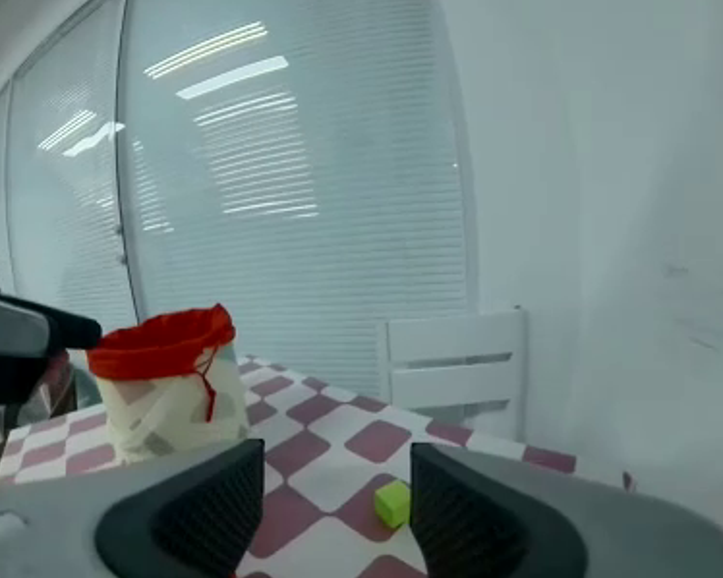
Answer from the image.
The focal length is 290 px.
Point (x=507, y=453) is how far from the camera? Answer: 31.5 centimeters
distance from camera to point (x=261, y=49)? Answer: 68.8 centimeters
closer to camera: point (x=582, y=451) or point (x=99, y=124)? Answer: point (x=582, y=451)
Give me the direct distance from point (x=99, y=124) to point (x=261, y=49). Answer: 71.5 centimeters
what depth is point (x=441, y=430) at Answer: 38.3 centimeters
